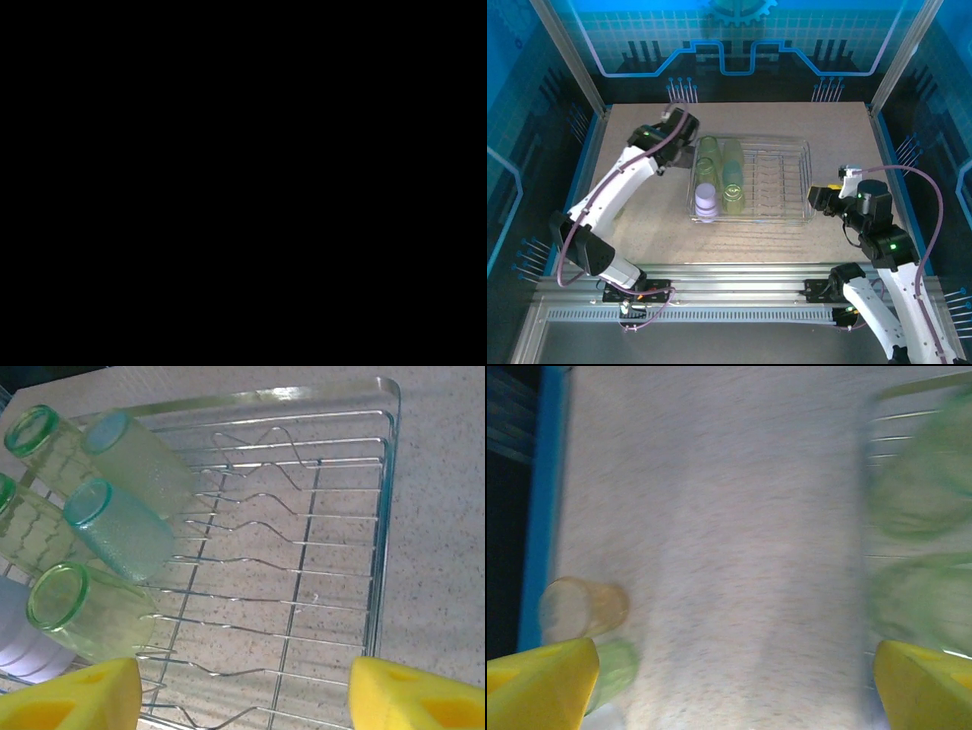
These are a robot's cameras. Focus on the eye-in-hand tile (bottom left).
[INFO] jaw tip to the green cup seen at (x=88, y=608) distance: 256 millimeters
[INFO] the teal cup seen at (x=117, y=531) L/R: left
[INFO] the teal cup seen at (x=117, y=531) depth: 359 millimeters
